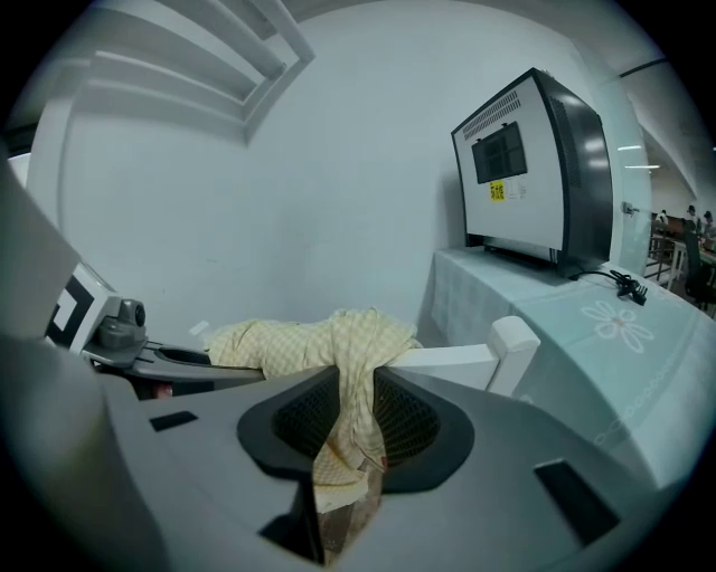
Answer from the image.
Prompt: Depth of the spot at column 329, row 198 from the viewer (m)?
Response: 0.788 m

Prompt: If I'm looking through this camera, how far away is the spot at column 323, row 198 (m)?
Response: 0.793 m

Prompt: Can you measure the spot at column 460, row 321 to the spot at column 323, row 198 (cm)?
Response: 81.1 cm

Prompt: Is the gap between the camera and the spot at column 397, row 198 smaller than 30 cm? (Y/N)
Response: N

